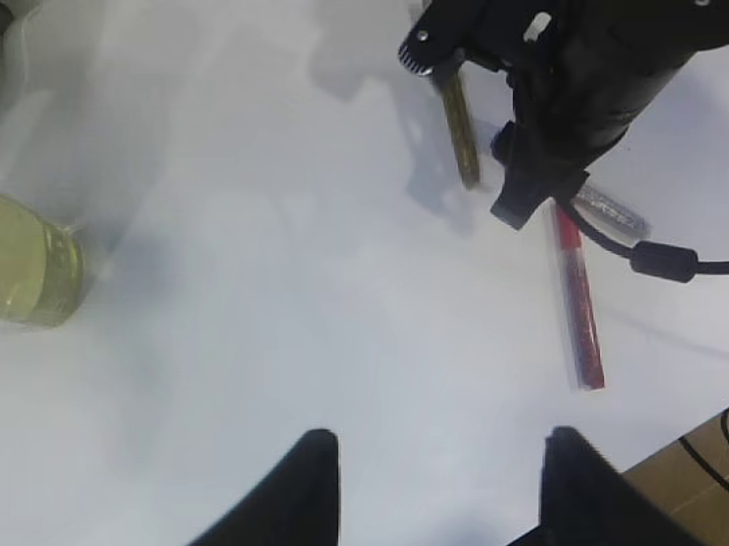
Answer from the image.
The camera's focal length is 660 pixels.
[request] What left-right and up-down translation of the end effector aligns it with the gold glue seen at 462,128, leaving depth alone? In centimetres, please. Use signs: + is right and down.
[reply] [1.7, -2.2]
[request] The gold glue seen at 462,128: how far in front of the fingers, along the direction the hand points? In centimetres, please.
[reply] 35.2
